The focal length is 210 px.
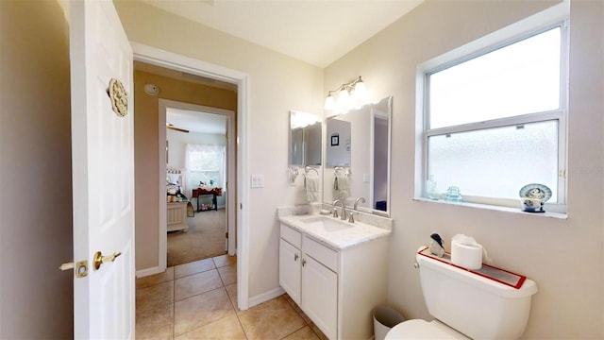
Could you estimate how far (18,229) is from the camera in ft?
2.51

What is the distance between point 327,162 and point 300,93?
769 millimetres

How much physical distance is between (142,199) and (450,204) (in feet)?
9.64

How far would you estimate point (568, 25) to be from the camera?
95 cm

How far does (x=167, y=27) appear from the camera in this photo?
1.52 metres

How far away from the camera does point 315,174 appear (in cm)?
223

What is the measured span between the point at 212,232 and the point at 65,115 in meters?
3.30

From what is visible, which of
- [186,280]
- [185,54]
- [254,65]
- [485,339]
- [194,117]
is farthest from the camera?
[194,117]

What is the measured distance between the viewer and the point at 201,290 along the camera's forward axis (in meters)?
2.08

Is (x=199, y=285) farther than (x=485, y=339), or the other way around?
(x=199, y=285)

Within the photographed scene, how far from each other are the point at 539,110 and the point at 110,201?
214 centimetres

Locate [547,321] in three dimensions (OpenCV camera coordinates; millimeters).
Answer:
(1126, 694, 946)

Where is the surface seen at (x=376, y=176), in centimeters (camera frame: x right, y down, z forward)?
(63, 5, 175)

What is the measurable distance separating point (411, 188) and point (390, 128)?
1.55 feet

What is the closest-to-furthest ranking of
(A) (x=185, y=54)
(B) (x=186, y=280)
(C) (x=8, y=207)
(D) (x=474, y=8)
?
(C) (x=8, y=207), (D) (x=474, y=8), (A) (x=185, y=54), (B) (x=186, y=280)

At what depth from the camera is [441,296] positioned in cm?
110

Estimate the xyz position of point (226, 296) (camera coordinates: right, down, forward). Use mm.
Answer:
(-735, 1218, 1997)

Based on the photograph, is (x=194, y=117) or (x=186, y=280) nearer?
(x=186, y=280)

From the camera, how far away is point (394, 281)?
1539mm

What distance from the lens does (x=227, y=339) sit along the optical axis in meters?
1.49

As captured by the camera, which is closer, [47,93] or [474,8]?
[47,93]

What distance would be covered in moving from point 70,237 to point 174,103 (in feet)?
5.99

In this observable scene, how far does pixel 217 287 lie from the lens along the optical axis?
7.02 ft
